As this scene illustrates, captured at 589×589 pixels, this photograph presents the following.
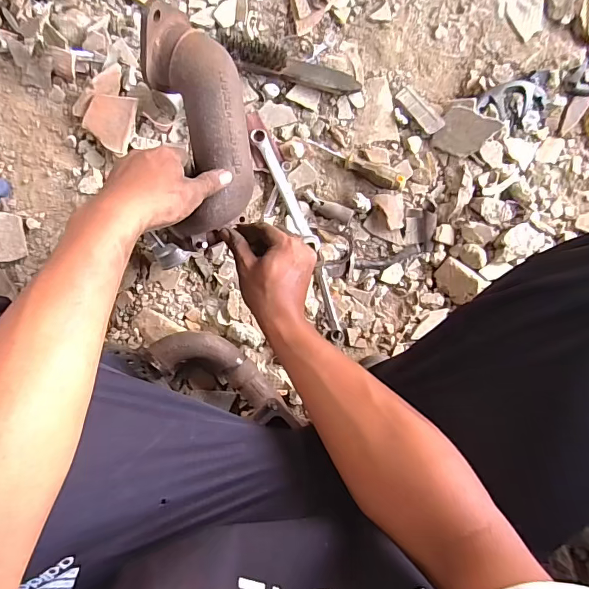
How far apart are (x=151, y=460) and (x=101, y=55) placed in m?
0.614

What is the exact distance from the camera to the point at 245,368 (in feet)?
2.106

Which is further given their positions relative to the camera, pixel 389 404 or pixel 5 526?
pixel 389 404

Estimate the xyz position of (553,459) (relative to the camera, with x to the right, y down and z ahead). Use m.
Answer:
(0.211, 0.136, 0.366)

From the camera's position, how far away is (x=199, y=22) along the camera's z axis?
650 mm

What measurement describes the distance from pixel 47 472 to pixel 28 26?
2.277 feet

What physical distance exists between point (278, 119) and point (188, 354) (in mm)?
394

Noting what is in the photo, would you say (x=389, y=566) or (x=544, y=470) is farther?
(x=544, y=470)

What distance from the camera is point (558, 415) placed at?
36.1cm

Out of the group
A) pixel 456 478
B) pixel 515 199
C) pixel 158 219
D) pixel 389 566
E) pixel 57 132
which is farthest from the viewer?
pixel 515 199

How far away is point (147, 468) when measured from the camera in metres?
0.331

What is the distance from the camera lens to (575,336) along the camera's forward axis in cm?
33.9

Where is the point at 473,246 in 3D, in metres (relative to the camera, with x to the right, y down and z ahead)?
(0.286, -0.077, 0.719)

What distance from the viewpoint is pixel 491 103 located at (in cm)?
69.4

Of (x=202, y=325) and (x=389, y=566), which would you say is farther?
(x=202, y=325)

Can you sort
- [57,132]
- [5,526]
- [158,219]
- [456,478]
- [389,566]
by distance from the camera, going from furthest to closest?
[57,132]
[158,219]
[456,478]
[389,566]
[5,526]

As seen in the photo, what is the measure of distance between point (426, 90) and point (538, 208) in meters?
0.267

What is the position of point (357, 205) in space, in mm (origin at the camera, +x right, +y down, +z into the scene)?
(97, -141, 687)

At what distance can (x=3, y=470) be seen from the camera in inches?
8.62

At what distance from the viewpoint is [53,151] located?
0.656 meters

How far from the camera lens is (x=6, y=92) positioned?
0.643 m

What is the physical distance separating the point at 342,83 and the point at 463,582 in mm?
639

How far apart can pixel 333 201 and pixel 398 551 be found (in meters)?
0.527
